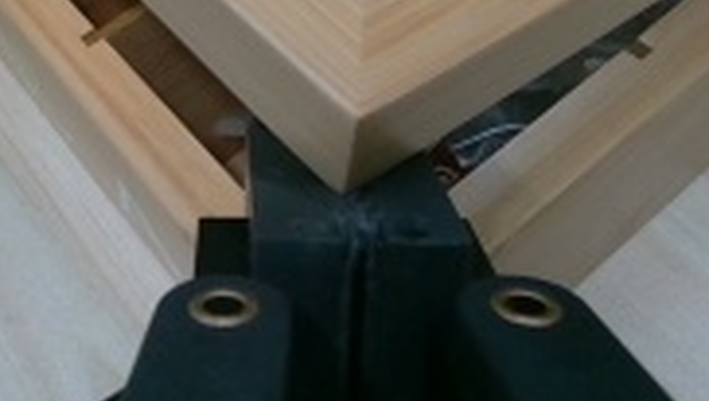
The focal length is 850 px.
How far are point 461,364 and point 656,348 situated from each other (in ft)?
0.469

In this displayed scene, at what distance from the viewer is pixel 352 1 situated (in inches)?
3.28

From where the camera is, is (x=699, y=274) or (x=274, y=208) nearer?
(x=274, y=208)

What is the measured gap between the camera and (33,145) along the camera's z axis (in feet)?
0.759

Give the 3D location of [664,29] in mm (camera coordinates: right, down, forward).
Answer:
(51, -29, 147)

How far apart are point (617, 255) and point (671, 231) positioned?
0.049ft

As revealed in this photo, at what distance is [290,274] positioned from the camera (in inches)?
3.11

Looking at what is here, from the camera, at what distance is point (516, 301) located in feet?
0.251

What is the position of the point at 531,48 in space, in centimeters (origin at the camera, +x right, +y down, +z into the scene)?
(1.8, -1.6, 8.9)

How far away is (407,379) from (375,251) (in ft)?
0.044

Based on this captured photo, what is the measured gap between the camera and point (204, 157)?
132 millimetres

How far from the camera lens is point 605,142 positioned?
139 mm

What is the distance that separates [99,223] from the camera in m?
0.220

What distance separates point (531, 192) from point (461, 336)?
2.03 inches

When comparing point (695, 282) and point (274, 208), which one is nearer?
point (274, 208)

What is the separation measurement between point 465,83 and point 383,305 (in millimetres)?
23

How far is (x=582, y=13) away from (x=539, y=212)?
0.036 metres

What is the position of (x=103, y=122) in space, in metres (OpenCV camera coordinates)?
(-0.045, -0.014, 0.145)

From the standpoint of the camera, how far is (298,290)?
80 millimetres

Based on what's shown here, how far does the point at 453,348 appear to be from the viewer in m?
0.074
